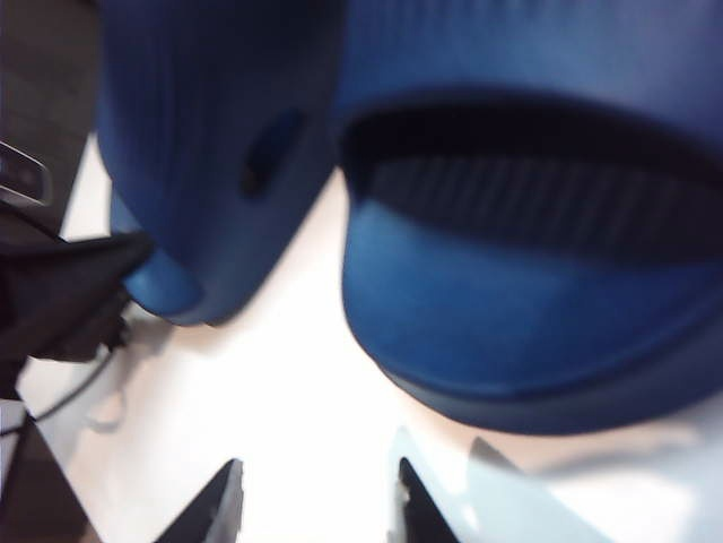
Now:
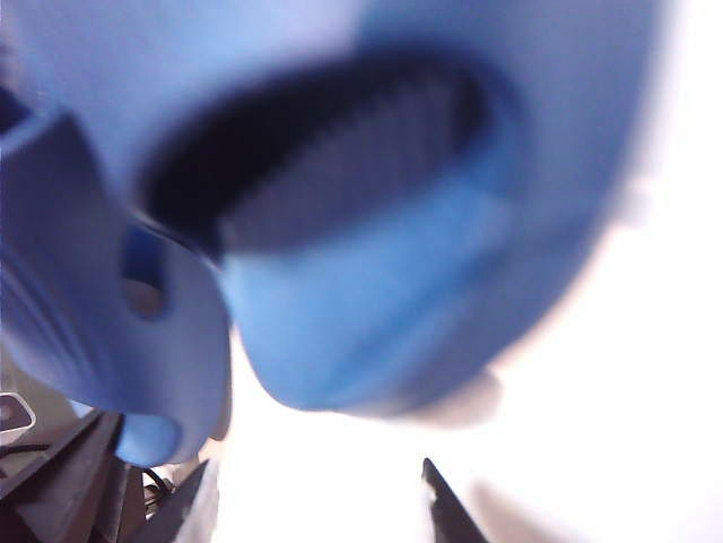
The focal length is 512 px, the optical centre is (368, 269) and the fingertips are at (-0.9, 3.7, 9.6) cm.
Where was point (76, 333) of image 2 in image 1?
[173, 159]
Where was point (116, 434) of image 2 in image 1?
[134, 266]
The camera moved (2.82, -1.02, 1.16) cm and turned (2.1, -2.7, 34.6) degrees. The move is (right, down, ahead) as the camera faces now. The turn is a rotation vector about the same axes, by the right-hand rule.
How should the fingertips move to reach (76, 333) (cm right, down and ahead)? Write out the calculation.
Match in image 1: (173, 159)
Lens distortion: small
Without the rotation = (173, 159) rotated by (-2.1, 2.7, -34.6) degrees = (178, 299)
Parallax in x = 178 - 76 = 102 px
Pixels from centre = 178 - 368 = -190 px
Depth = (focal length * move right - pixels from centre * move ahead) / parallax = (512 * 2.82 - (-190) * 1.16) / 102 = (1443.84 - (-220.4)) / 102 = 1664.24 / 102 = 16.3 cm
Right of the camera = (x - centre x) * depth / focal length = (76 - 368) * 16.3 / 512 = -9.3 cm
Down from the camera = (y - centre y) * depth / focal length = (333 - 269) * 16.3 / 512 = 2.0 cm
From the fingertips = (right, down, depth) - fingertips = (-9.3, 2.0, 16.3) - (-0.9, 3.7, 9.6) = (-8.4, -1.7, 6.7) cm
Between the fingers? no
